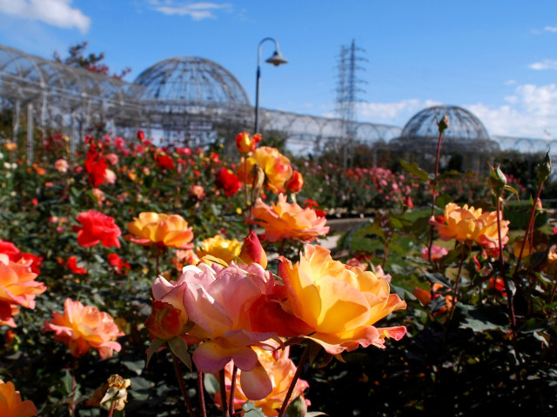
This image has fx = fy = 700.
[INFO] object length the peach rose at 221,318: 12 cm
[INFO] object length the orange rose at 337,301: 11 cm
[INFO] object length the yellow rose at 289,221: 9 cm
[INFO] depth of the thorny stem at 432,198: 113 cm
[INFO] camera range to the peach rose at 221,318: 55 cm
